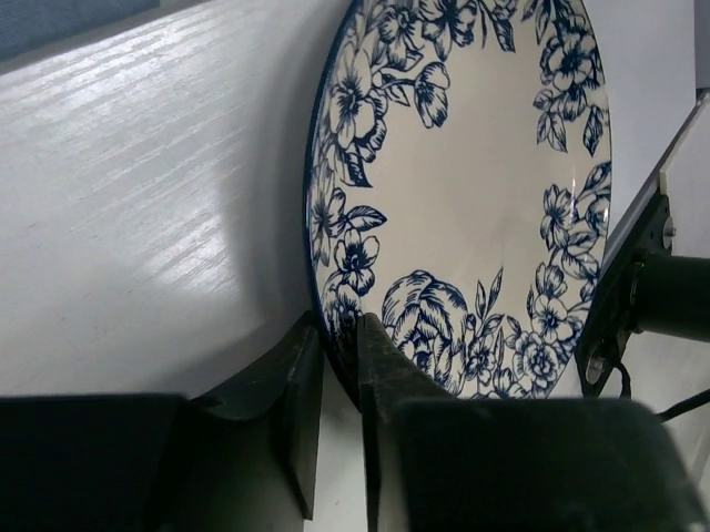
Along the camera's viewing axis, the spot at pixel (9, 231) is 8.9 cm out.
Seen from the camera, the spot at pixel (688, 175) lies at a depth of 43.4 cm.
distance from the spot at pixel (688, 175) to the spot at pixel (169, 284) is roughly 51.1 cm
